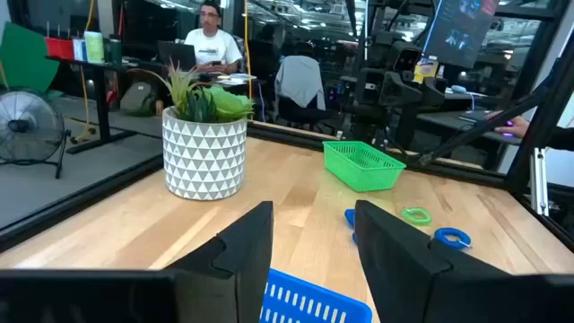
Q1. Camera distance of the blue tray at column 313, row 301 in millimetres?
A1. About 238 millimetres.

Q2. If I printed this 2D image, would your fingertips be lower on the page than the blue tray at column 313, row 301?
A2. No.

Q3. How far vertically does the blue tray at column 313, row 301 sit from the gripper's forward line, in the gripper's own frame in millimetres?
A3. A correction of 131 millimetres down.

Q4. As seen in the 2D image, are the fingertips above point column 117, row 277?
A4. Yes.

